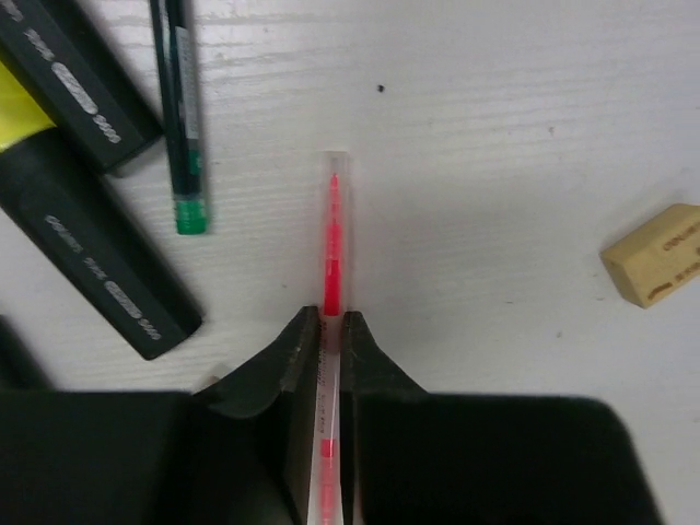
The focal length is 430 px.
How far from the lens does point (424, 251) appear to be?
0.479ft

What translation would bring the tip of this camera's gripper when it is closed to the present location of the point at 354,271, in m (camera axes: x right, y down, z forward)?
(0.009, -0.016, -0.003)

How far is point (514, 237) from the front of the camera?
0.147 m

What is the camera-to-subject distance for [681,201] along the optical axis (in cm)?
14.9

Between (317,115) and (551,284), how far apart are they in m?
0.101

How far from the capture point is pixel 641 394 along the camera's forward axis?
16.9 cm

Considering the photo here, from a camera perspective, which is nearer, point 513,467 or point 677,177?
point 513,467

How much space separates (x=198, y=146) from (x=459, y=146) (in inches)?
3.22

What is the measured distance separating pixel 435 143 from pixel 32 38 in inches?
4.51

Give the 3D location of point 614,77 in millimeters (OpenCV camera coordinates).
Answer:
(86, -62, 135)

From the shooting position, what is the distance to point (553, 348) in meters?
0.161

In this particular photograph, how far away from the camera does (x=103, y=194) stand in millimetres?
126

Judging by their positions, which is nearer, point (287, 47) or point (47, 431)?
point (47, 431)

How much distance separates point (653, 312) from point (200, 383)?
0.559ft

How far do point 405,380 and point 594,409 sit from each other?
0.179 ft

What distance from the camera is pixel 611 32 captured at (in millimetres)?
132

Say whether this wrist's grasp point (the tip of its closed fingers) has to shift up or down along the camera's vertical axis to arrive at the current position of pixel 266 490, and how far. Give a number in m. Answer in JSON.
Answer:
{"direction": "down", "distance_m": 0.019}

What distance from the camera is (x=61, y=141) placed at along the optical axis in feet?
0.391

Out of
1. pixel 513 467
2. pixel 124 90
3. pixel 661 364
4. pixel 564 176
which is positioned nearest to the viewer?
pixel 513 467

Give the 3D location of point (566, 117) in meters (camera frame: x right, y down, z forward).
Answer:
(0.072, -0.049, 0.138)

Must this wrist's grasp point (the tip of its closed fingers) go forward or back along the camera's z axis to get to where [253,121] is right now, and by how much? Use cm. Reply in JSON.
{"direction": "back", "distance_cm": 1.9}

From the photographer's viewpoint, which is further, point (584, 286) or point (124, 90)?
point (584, 286)

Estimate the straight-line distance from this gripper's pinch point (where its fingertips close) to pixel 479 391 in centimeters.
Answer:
6.5

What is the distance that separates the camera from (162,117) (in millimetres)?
127

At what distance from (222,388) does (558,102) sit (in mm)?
132

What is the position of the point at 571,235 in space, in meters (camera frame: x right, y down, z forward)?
(0.079, -0.012, 0.149)

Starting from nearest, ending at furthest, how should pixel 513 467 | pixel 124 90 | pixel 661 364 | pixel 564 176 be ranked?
pixel 513 467, pixel 124 90, pixel 564 176, pixel 661 364
